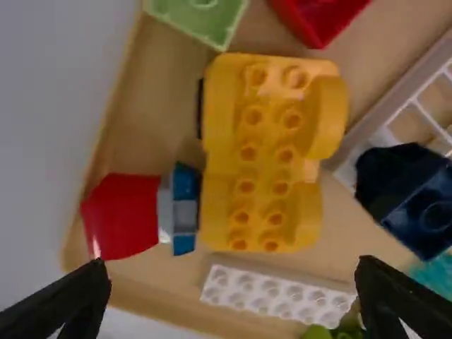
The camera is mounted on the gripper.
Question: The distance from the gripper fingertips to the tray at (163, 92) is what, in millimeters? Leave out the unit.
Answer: 89

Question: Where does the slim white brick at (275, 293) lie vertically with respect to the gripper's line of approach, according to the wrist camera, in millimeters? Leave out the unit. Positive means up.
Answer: -74

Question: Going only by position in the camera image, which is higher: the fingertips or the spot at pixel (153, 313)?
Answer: the fingertips

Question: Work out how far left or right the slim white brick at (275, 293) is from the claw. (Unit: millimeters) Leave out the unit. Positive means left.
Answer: -27

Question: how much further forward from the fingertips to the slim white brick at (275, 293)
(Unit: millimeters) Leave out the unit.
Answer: 54

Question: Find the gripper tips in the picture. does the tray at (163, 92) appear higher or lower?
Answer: higher

